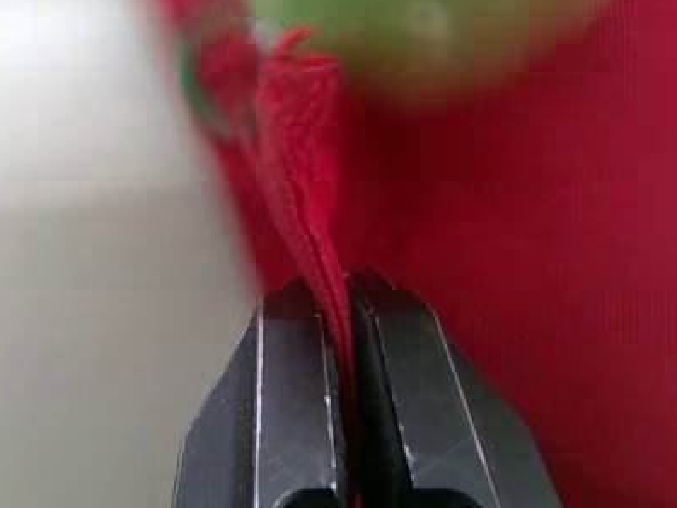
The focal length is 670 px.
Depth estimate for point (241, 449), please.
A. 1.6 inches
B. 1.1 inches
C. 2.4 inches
C
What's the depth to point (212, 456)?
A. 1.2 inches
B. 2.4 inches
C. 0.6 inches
B
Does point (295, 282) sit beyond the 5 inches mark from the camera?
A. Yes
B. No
B
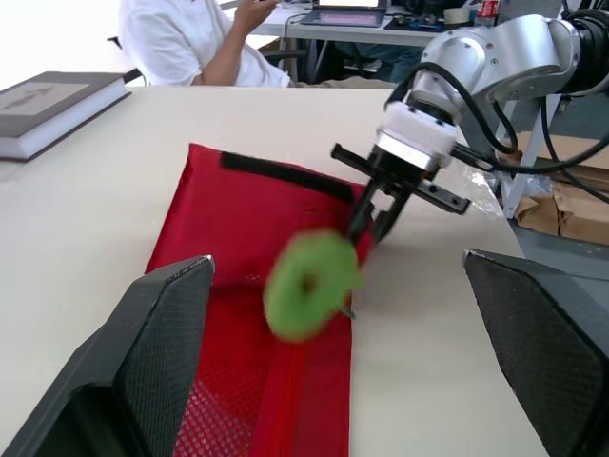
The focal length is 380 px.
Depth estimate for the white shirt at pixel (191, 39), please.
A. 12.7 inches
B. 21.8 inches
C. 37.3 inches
C
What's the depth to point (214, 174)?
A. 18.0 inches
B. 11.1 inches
B
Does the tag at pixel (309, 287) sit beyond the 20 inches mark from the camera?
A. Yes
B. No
B
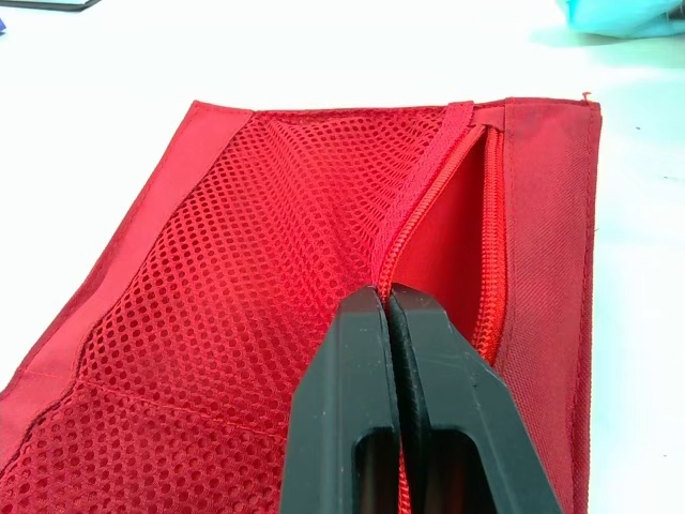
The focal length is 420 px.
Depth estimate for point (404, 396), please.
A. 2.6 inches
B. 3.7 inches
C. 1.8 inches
A
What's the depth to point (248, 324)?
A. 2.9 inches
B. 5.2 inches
B
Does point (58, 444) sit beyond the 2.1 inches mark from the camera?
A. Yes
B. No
A
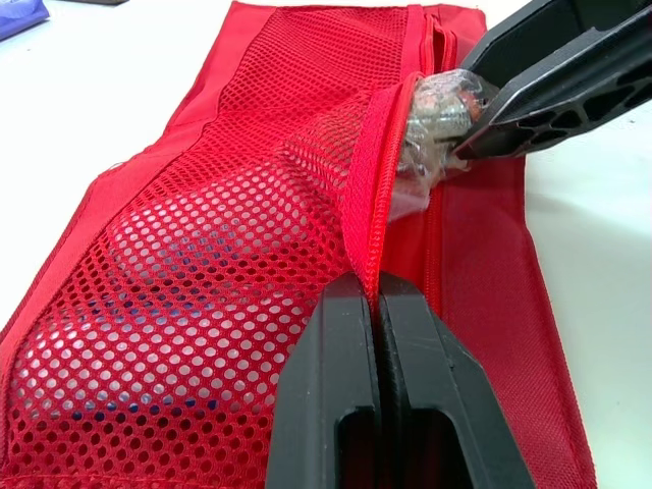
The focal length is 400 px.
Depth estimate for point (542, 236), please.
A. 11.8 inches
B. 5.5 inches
B
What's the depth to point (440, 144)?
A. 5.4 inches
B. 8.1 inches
A
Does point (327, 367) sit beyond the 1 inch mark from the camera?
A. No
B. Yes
B
